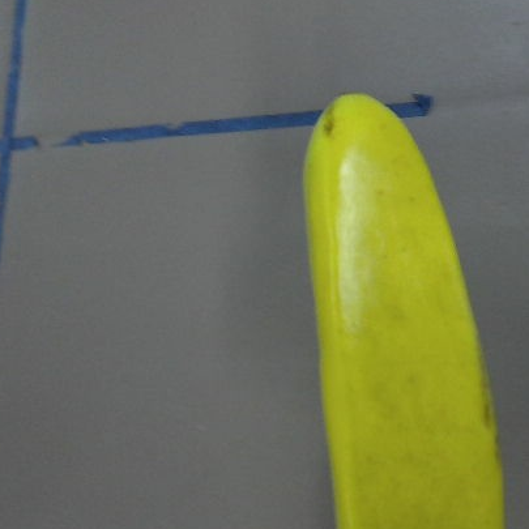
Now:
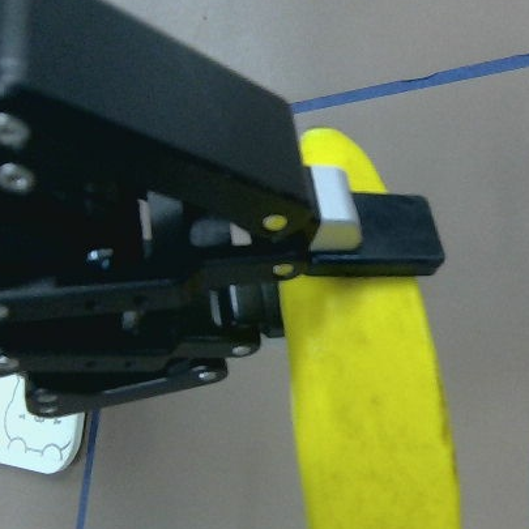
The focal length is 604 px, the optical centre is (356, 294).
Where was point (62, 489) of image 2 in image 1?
out of view
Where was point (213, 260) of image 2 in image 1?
moved
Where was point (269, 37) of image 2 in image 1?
out of view
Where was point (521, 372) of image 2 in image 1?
out of view
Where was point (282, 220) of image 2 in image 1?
out of view
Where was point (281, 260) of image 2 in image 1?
out of view
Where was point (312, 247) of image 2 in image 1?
out of view
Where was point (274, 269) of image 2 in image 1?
out of view
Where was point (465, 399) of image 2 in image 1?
out of view
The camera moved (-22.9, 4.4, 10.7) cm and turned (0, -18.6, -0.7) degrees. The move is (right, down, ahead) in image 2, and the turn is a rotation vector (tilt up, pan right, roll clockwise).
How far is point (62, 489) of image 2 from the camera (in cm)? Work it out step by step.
Same point in image 1: out of view, so can't triangulate
Estimated depth ≈ 54.5 cm
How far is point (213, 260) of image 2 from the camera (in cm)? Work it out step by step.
Same point in image 1: it moved, so can't triangulate
Estimated depth ≈ 13.3 cm
